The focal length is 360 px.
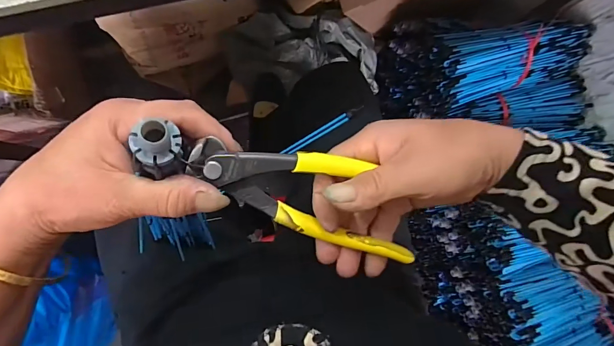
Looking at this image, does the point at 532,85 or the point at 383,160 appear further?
the point at 532,85

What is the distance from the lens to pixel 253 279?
429mm

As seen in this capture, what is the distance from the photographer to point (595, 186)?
0.700 feet

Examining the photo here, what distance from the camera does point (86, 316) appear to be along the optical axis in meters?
0.56

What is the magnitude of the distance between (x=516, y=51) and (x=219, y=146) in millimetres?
606

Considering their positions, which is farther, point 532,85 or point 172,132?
point 532,85

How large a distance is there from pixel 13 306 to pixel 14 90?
0.75 metres

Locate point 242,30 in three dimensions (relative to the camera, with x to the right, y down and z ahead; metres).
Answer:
(-0.144, -0.321, 0.820)

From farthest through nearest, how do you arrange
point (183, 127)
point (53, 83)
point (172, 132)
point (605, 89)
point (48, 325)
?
point (53, 83) > point (605, 89) > point (48, 325) > point (183, 127) > point (172, 132)

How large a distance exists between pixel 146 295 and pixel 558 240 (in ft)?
1.30

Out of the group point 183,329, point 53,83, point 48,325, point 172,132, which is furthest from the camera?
point 53,83

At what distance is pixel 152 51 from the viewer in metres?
0.84

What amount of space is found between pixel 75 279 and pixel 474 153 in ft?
1.77

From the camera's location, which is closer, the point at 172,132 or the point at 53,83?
the point at 172,132

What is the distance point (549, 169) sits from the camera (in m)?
0.22

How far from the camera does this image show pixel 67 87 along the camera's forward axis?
2.668 ft

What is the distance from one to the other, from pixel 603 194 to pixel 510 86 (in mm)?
524

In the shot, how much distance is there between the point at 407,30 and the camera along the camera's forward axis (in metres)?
0.69

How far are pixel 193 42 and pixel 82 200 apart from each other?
0.73 m

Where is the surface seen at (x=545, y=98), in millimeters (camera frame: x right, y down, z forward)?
(455, -143, 697)

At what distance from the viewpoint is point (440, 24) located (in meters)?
0.66

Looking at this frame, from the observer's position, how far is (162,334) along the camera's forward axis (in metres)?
0.39

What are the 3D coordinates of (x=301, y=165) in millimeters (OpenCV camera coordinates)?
(-3, -5, 216)
